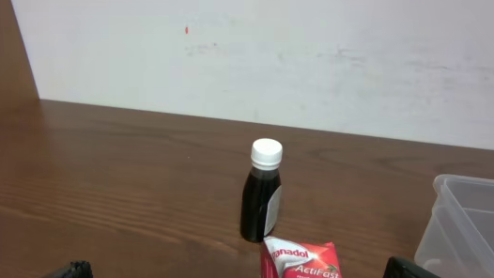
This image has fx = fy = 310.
Query: Does the white cap near (268,148) measure less than 0.06 metres from side to side?
Result: Yes.
Query: the bottle near (261,195), width
(Unit: metres) Use a full sentence.
Result: The span of the bottle near (261,195) from edge to edge is 0.038 metres.
Query: how far is the white cap near (268,148) from the bottle near (261,195) in real life
(Unit: metres) Use a full sentence.
Result: Measured in 3D, the distance from the bottle near (261,195) to the white cap near (268,148) is 0.050 metres.
